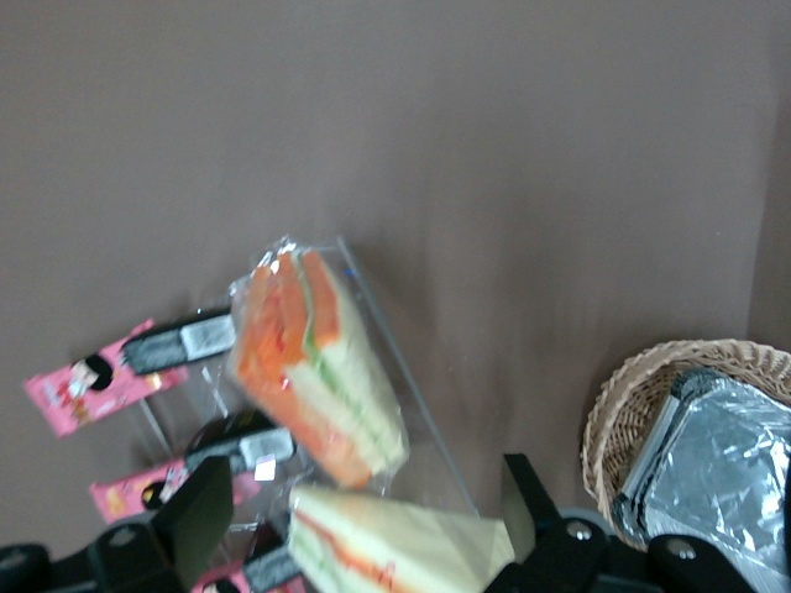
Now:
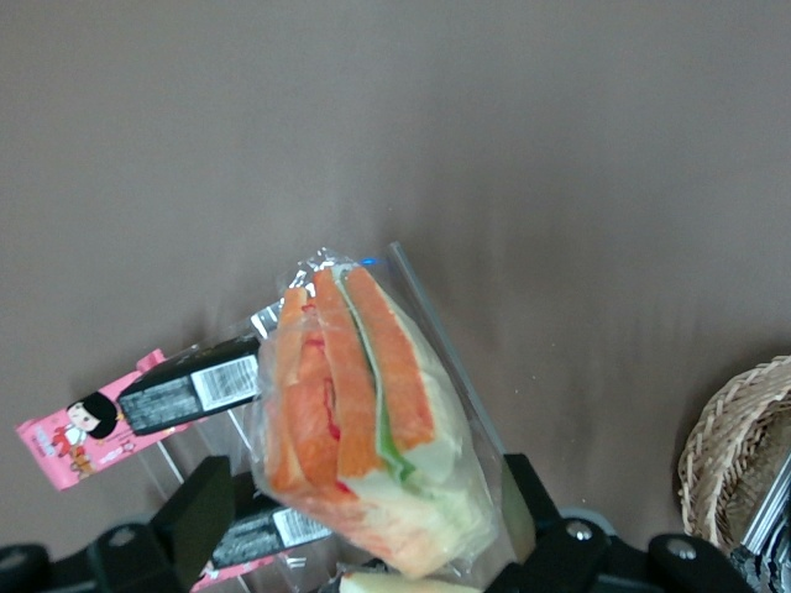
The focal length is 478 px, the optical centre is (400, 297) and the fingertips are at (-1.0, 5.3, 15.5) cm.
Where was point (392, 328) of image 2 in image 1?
[326, 286]
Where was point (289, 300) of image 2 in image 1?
[259, 273]
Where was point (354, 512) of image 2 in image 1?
[292, 401]
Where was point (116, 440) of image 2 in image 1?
[112, 393]
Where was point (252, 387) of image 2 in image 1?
[226, 341]
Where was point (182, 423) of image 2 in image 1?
[170, 370]
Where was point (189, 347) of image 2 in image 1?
[177, 317]
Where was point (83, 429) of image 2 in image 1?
[84, 383]
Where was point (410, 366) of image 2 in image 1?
[333, 304]
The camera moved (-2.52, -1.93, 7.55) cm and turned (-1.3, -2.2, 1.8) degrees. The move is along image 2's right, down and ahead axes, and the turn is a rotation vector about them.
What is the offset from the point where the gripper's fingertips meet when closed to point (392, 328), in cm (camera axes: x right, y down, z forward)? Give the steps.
Same point in image 1: (326, 286)
Lens distortion: small
Without the rotation = (326, 286) rotated by (1.3, 2.2, -1.8) degrees = (344, 277)
Shift in y = 277 - 328 = -51 px
Pixels from centre = 277 - 297 = -20 px
Depth = (focal length * move down - pixels from centre * move ahead) / shift = (478 * (-1.93) - (-20) * 7.55) / (-51) = (-922.54 - (-151)) / (-51) = -771.54 / (-51) = 15.1 cm
Right of the camera = (x - centre x) * depth / focal length = (392 - 400) * 15.1 / 478 = -0.3 cm
Down from the camera = (y - centre y) * depth / focal length = (328 - 297) * 15.1 / 478 = 1.0 cm
From the fingertips = (right, down, depth) - fingertips = (-0.3, 1.0, 15.1) - (-1.0, 5.3, 15.5) = (0.7, -4.3, -0.4) cm
Between the fingers? no
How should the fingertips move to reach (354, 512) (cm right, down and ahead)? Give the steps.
Same point in image 1: (292, 401)
Lens distortion: small
Without the rotation = (292, 401) rotated by (1.3, 2.2, -1.8) degrees = (315, 392)
Shift in y = 392 - 512 = -120 px
Pixels from centre = 392 - 297 = 95 px
Depth = (focal length * move down - pixels from centre * move ahead) / shift = (478 * (-1.93) - 95 * 7.55) / (-120) = (-922.54 - 717.25) / (-120) = -1639.79 / (-120) = 13.7 cm
Right of the camera = (x - centre x) * depth / focal length = (354 - 400) * 13.7 / 478 = -1.3 cm
Down from the camera = (y - centre y) * depth / focal length = (512 - 297) * 13.7 / 478 = 6.2 cm
From the fingertips = (right, down, depth) - fingertips = (-1.3, 6.2, 13.7) - (-1.0, 5.3, 15.5) = (-0.3, 0.9, -1.8) cm
Between the fingers? yes
